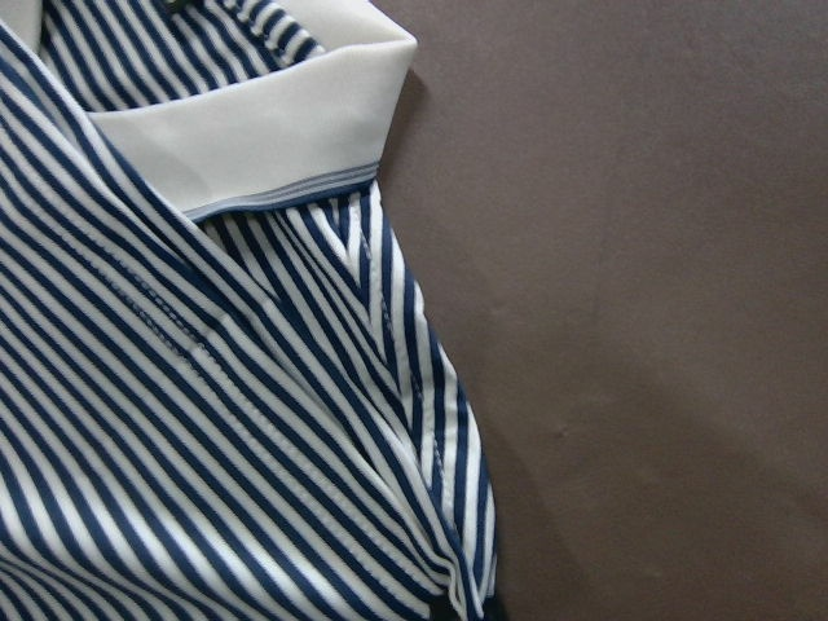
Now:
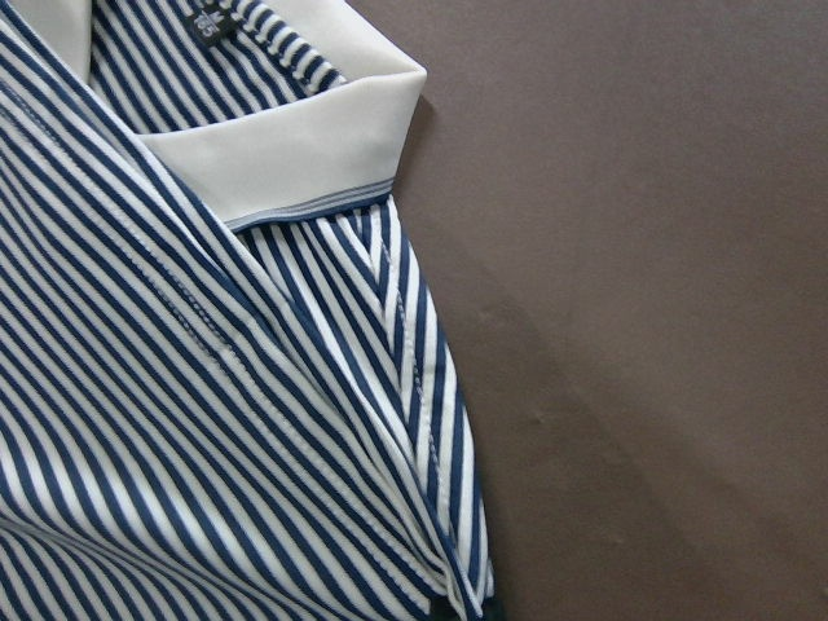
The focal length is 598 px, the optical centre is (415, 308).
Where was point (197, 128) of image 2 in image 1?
[156, 105]
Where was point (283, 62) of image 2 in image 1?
[255, 30]
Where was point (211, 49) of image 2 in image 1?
[174, 17]
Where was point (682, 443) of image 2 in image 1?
[730, 459]
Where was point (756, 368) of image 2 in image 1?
[813, 370]
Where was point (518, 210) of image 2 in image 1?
[533, 192]
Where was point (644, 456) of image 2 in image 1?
[687, 475]
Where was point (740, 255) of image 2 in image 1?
[792, 240]
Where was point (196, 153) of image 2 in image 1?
[154, 133]
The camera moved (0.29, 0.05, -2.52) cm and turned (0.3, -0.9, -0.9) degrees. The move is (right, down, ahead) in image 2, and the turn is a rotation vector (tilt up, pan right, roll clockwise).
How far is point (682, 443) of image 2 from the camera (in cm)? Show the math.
In image 1: (730, 459)
Lens distortion: small
Corrected for the turn = (730, 459) rotated by (-0.3, 0.9, 0.9) degrees = (740, 469)
Parallax in x = 740 − 682 = 58 px
Pixels from centre = 740 − 415 = 325 px
Depth = (focal length × move right − pixels from centre × move ahead) / parallax = (598 × 0.29 − 325 × (-2.52)) / 58 = (173.42 − (-819)) / 58 = 992.42 / 58 = 17.1 cm
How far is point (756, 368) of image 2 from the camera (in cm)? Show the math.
In image 1: (813, 370)
Lens distortion: small
Corrected for the turn = (813, 370) rotated by (-0.3, 0.9, 0.9) degrees = (826, 380)
Parallax in x = 826 − 756 = 70 px
Pixels from centre = 826 − 415 = 411 px
Depth = (focal length × move right − pixels from centre × move ahead) / parallax = (598 × 0.29 − 411 × (-2.52)) / 70 = (173.42 − (-1035.72)) / 70 = 1209.14 / 70 = 17.3 cm
